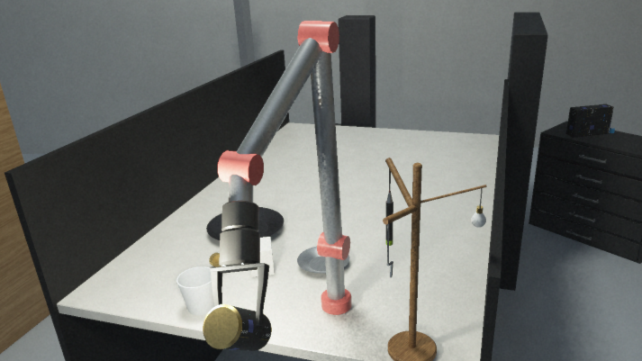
The z-distance from the camera to the can at <235, 329> is 79 cm.
The z-distance from the camera to the cup at <198, 295> is 125 cm.
The z-distance from the camera to the spot at pixel <439, 204> is 177 cm.
The z-distance from the camera to the spot at pixel <316, 108> is 105 cm.
The z-distance from the camera to the spot at pixel <18, 171> is 122 cm.
The z-distance from the camera to the spot at pixel <457, 281> is 135 cm.
As far as I can tell, the spot at pixel <130, 123> is 157 cm from the camera.
The spot at pixel <401, 182> appears at a camera distance of 104 cm.
